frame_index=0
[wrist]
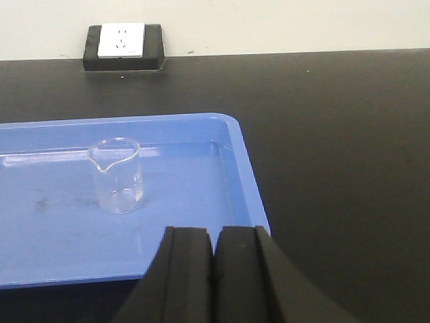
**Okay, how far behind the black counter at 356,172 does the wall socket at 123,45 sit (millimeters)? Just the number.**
300

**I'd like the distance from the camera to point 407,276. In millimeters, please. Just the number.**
315

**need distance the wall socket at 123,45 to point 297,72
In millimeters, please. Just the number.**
331

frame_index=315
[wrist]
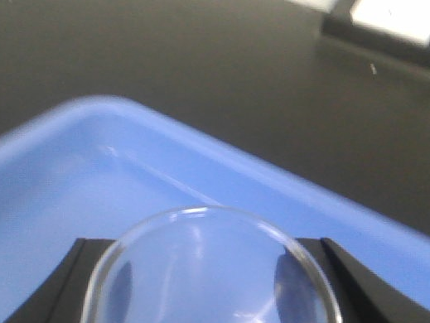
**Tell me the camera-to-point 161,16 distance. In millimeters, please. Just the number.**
523

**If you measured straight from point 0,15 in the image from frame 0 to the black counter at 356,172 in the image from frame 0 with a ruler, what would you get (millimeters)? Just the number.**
753

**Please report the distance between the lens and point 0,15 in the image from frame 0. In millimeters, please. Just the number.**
788

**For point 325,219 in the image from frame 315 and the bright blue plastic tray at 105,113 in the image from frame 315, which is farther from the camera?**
bright blue plastic tray at 105,113 in the image from frame 315

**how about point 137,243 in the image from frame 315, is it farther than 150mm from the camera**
No

